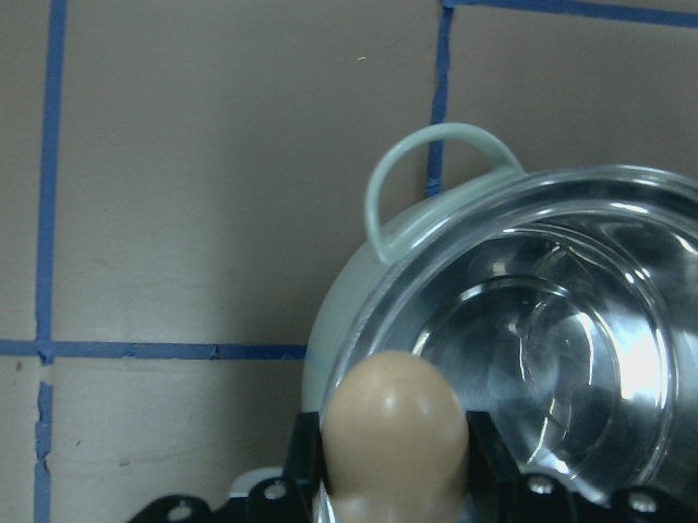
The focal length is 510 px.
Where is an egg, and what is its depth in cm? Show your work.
Location: (394, 424)
Opposite edges: (322, 436), (468, 436)
Apparent size = 468 − 322 = 146 px
True size ≈ 3.9 cm
Depth = focal length × true size ÷ apparent size = 510 × 3.9 ÷ 146 = 13.6 cm
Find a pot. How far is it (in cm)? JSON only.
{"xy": [543, 288], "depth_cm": 29.9}
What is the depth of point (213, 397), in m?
0.328
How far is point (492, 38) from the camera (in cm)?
33.6
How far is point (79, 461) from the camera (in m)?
0.322
